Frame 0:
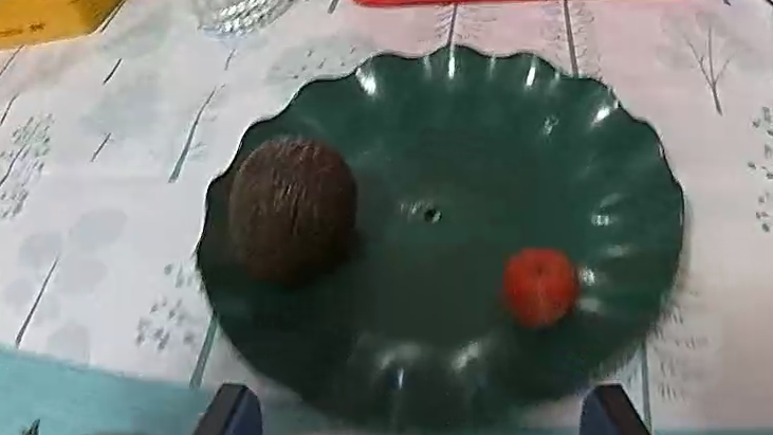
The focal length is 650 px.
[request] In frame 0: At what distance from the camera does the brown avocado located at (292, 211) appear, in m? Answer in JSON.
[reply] {"value_m": 0.290}
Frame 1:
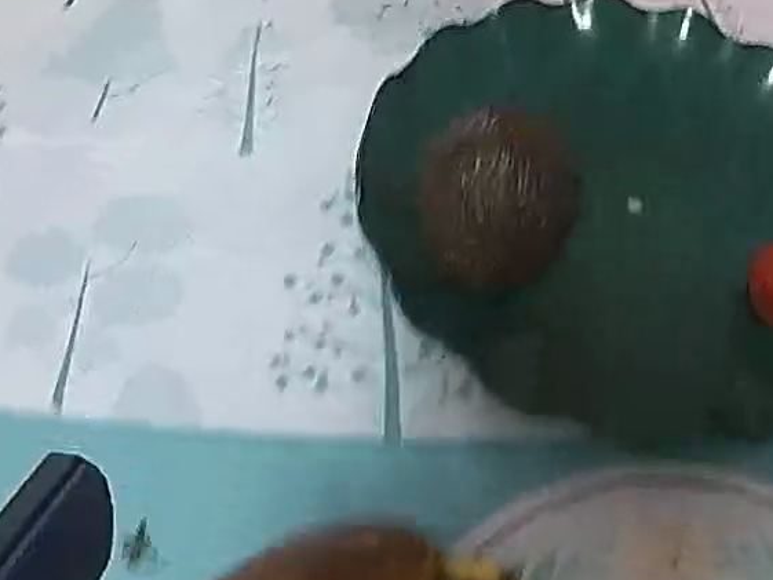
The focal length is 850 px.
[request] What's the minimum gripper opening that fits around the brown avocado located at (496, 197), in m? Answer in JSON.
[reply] {"value_m": 0.061}
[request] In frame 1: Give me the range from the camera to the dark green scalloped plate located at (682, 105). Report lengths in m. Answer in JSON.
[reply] {"value_m": 0.403}
